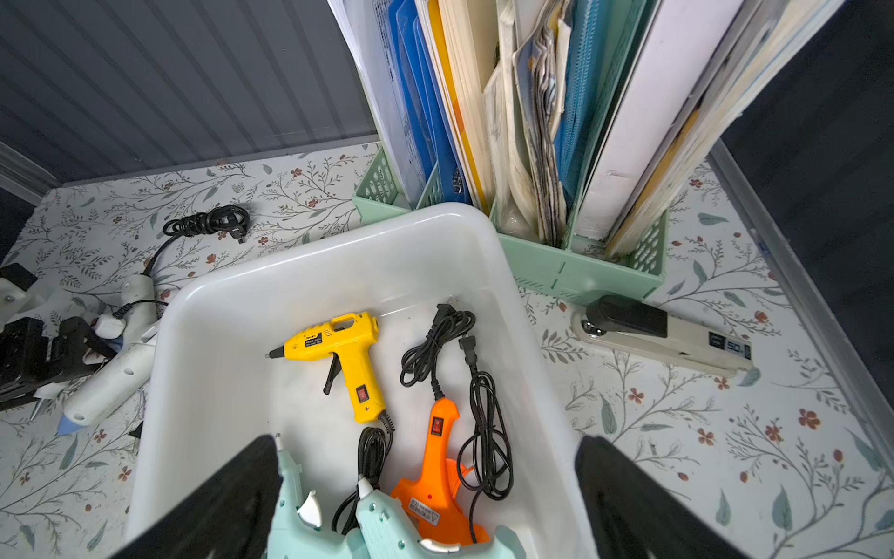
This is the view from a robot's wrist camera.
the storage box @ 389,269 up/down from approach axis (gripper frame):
5.6 cm down
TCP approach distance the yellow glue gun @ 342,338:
21.9 cm
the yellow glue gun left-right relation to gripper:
left
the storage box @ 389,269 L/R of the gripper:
left
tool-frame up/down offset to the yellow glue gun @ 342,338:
12.8 cm down
